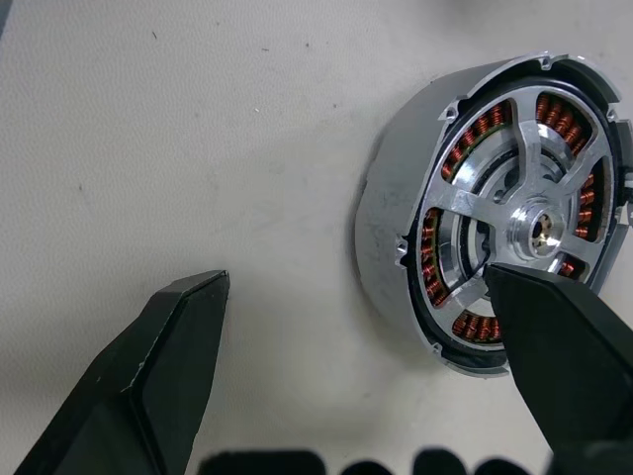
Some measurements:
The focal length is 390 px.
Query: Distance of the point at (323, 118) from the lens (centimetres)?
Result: 10.7 centimetres
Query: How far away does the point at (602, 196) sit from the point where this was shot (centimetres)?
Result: 12.2 centimetres
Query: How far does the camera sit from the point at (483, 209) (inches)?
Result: 4.1 inches
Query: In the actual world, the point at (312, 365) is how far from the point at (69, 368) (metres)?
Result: 0.063 metres
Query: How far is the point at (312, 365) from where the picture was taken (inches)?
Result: 4.5 inches
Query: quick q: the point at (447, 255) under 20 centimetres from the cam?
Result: yes
